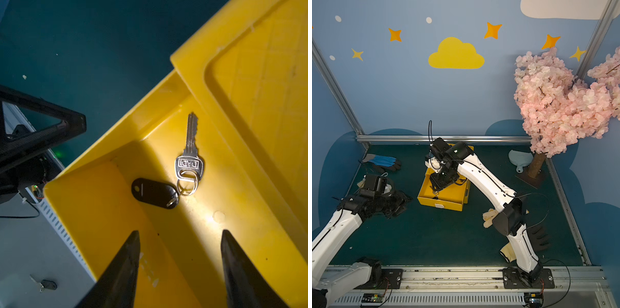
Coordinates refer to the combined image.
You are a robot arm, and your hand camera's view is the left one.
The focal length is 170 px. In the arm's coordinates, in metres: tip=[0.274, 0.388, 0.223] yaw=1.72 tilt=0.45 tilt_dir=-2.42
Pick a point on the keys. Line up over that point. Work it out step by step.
Keys: at (189, 157)
Going straight down, the gripper lands at: (194, 202)
Error right in the picture ~ -0.003 m
Error up in the picture ~ 0.038 m
Picture right, in the arm's axes = (cos(yaw), sin(yaw)) = (cos(1.72), sin(1.72)) = (-0.149, 0.989)
Picture up, in the arm's axes = (-sin(yaw), cos(yaw)) = (-0.989, -0.149)
Move = error right * picture right + error up * picture up = -0.003 * (-0.149, 0.989) + 0.038 * (-0.989, -0.149) = (-0.037, -0.009) m
New position = tip + move = (0.274, 0.388) + (-0.037, -0.009) = (0.237, 0.379) m
Length of the move = sqrt((-0.037)**2 + (-0.009)**2) = 0.038 m
Lined up already (within 0.02 m)? 0.038 >= 0.02, so no
